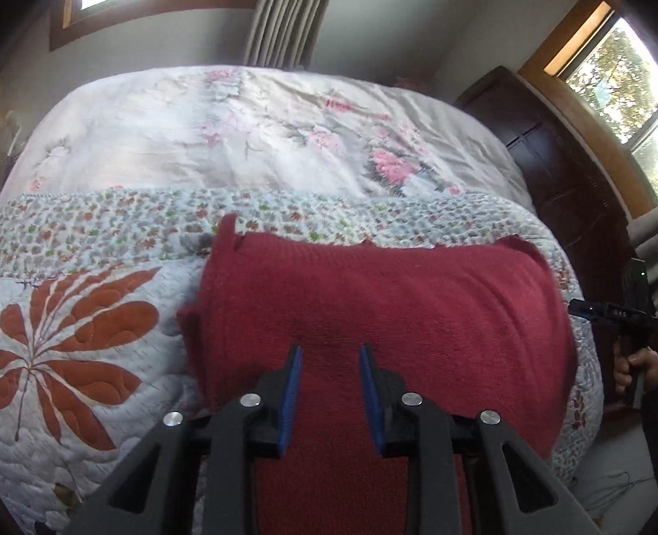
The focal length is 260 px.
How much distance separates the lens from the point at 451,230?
0.371 m

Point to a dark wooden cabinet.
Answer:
[561, 163]

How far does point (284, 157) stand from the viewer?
0.539 metres

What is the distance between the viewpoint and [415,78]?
1469 mm

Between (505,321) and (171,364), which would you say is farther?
(505,321)

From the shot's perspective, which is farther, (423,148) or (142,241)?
(423,148)

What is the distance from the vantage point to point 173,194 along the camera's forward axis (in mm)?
266

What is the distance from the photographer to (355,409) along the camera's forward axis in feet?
0.413

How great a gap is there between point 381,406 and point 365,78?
191.1cm

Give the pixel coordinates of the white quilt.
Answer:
(76, 368)

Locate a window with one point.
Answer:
(620, 78)

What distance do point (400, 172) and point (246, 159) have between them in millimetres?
370

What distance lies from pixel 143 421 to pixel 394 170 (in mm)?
670

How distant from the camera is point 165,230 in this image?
21.2 centimetres

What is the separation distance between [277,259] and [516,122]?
1.413 metres

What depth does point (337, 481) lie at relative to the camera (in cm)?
9.8

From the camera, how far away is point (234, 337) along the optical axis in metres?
0.134

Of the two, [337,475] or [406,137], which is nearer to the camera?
[337,475]

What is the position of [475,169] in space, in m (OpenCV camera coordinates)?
(0.486, -0.335, 0.736)

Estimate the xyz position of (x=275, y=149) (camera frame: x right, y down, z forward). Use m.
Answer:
(-0.121, -0.269, 0.547)

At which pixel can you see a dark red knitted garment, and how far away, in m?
[386, 308], 0.177 m
